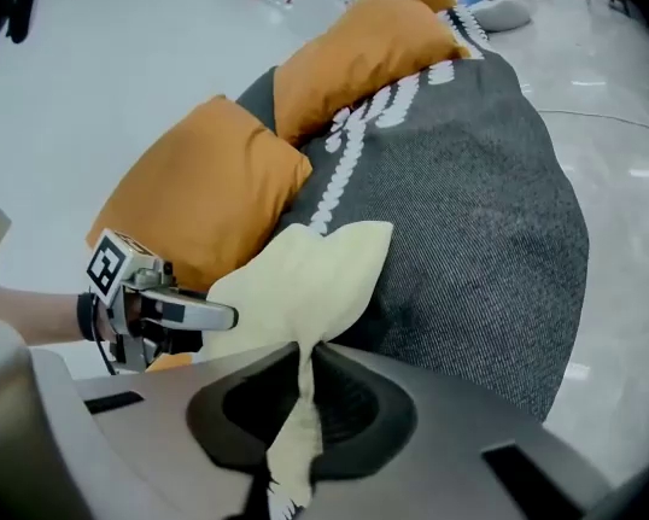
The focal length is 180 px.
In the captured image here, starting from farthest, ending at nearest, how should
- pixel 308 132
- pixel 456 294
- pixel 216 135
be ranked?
1. pixel 308 132
2. pixel 216 135
3. pixel 456 294

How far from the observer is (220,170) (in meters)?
0.311

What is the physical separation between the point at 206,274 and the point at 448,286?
0.383 metres

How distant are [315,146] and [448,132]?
1.069 feet

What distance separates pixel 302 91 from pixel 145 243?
502 millimetres

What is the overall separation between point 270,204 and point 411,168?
0.266 m

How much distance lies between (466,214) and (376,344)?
0.431ft

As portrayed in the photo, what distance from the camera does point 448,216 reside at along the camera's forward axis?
5.58 inches

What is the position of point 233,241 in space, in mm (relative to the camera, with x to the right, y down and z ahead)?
(-178, -35, 332)

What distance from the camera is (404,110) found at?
8.70 inches

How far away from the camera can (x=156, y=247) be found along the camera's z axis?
280 mm

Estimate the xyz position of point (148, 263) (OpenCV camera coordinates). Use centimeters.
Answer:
(-19.2, 0.7, 15.0)

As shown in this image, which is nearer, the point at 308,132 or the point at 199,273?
the point at 199,273

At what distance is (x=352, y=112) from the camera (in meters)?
0.359

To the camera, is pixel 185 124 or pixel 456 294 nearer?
pixel 456 294

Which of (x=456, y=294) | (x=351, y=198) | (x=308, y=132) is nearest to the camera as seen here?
(x=456, y=294)

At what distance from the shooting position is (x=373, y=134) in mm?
247

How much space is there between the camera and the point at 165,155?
10.95 inches

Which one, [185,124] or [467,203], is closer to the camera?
[467,203]

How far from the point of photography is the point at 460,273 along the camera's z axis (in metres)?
0.123

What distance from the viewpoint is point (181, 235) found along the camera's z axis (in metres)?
0.295

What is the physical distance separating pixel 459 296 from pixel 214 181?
41.2 centimetres

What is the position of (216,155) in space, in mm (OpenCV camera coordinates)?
(-223, -220, 310)
